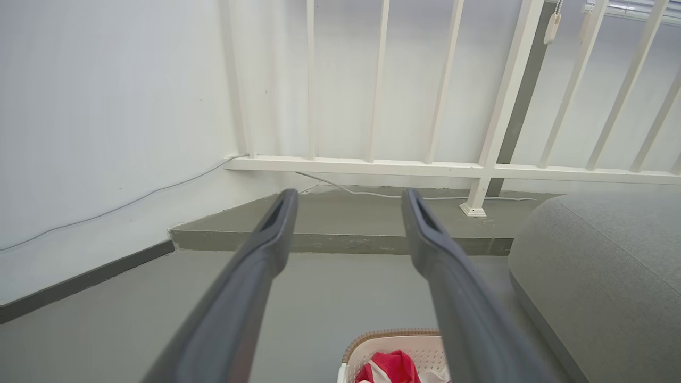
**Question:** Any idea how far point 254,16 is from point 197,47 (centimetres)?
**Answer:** It comes to 18.5 cm.

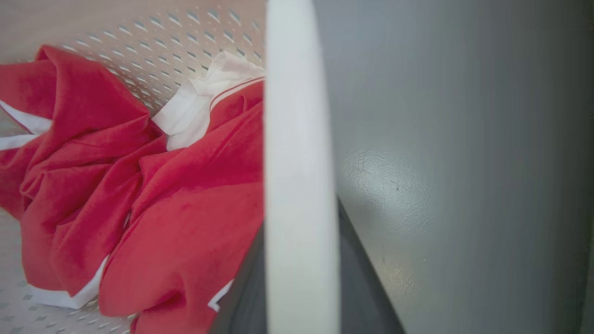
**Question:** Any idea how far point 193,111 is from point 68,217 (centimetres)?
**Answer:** It comes to 12.1 cm.

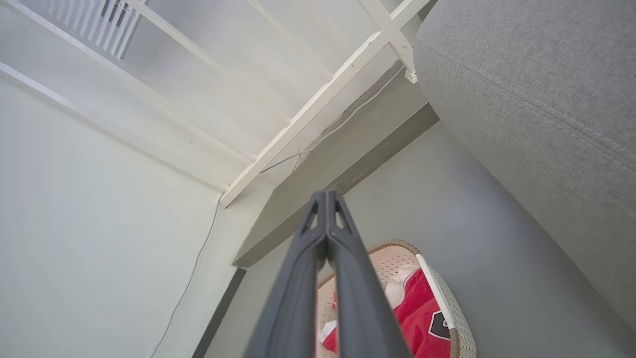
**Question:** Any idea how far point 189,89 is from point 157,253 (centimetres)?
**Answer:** It comes to 62.4 cm.

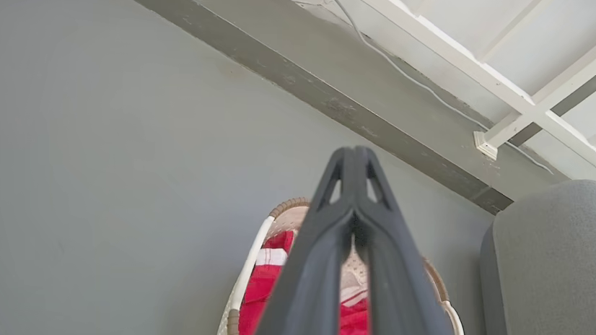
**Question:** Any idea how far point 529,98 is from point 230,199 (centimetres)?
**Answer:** It comes to 73.9 cm.

